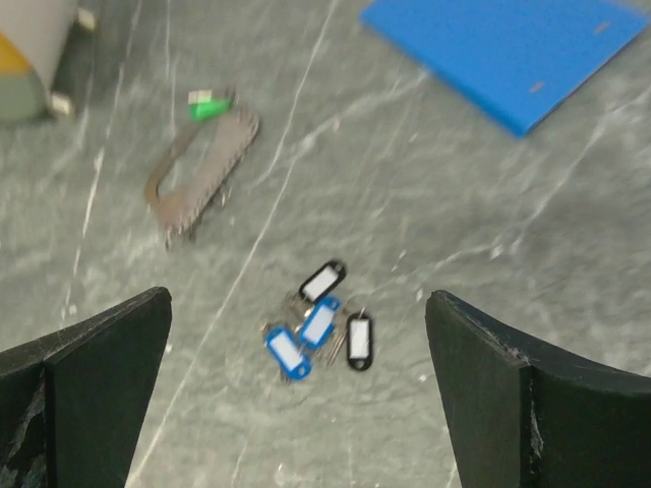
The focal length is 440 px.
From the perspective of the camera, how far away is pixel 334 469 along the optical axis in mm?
343

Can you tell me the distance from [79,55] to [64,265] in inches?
10.69

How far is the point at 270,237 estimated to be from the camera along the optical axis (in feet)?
1.36

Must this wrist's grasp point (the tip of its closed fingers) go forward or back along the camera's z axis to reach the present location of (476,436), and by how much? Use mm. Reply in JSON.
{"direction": "back", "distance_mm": 45}

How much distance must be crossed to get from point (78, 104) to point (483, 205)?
0.46m

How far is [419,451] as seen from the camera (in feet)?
1.11

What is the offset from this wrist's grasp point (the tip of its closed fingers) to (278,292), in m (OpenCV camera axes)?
(-0.033, 0.025, 0.247)

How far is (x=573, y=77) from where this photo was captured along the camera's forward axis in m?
0.40

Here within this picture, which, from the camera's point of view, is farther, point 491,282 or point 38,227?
point 38,227

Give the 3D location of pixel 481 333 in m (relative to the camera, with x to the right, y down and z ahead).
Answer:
(0.035, 0.020, 0.099)

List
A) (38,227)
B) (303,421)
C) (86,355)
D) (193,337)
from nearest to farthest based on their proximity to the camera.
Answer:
1. (86,355)
2. (303,421)
3. (193,337)
4. (38,227)

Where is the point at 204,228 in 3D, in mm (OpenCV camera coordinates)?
(-117, -15, 427)

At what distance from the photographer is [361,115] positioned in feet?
1.45

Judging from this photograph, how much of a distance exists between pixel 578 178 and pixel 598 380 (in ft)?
1.23

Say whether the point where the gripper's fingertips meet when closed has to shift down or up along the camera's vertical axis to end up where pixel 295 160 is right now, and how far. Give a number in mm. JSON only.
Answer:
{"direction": "up", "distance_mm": 101}

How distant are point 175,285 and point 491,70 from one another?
0.36m

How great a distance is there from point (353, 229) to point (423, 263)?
0.07 metres

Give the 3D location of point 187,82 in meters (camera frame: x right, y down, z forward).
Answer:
(-0.154, -0.180, 0.488)

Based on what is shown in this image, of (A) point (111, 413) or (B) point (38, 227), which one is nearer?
(A) point (111, 413)

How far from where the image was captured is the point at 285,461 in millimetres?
350

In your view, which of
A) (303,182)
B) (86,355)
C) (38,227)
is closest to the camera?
(86,355)

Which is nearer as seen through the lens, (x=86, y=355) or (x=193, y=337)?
(x=86, y=355)

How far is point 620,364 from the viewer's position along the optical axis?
1.107ft

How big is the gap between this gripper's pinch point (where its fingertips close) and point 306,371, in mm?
236

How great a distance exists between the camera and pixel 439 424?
0.34 meters

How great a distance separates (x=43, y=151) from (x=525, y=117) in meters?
0.51

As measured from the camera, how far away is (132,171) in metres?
0.46
